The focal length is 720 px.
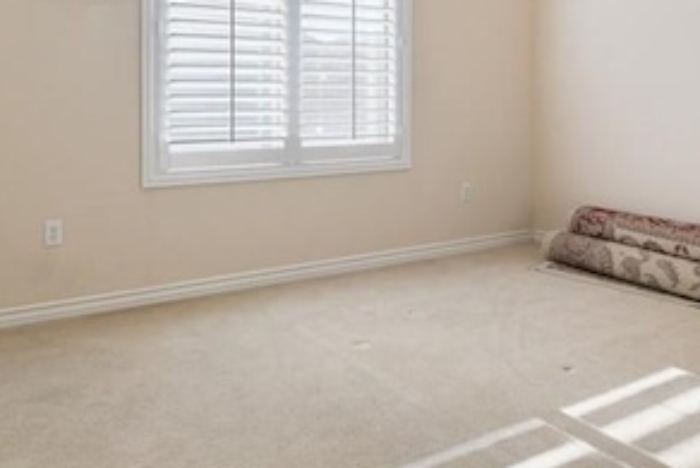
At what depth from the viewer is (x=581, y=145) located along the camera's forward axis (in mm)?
4754

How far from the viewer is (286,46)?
403 centimetres

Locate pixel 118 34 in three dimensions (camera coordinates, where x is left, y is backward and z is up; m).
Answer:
(1.14, -3.57, 1.00)

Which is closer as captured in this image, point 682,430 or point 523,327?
point 682,430

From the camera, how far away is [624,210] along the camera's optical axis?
14.8 feet

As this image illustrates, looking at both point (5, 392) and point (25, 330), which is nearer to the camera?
point (5, 392)

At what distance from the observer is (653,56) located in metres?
4.17

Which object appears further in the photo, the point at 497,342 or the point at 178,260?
the point at 178,260

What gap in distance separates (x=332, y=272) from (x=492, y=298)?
3.39ft

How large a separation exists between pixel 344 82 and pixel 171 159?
3.69 feet

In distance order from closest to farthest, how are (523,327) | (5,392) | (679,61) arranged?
1. (5,392)
2. (523,327)
3. (679,61)

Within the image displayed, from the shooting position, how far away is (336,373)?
9.52 ft

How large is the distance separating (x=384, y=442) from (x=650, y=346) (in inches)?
54.7

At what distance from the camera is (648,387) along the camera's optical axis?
2.65 m

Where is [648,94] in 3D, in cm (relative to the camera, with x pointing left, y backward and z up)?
(-185, -424, 86)

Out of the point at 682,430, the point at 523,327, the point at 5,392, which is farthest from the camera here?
the point at 523,327

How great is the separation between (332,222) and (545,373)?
1.89m

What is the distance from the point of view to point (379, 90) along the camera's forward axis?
14.5 feet

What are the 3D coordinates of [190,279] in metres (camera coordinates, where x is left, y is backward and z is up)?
(0.83, -3.98, -0.22)

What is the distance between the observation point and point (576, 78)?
470 cm

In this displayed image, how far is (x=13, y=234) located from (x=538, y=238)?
3383 millimetres

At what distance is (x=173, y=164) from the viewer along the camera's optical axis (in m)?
3.83

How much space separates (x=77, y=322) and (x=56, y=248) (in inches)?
14.5
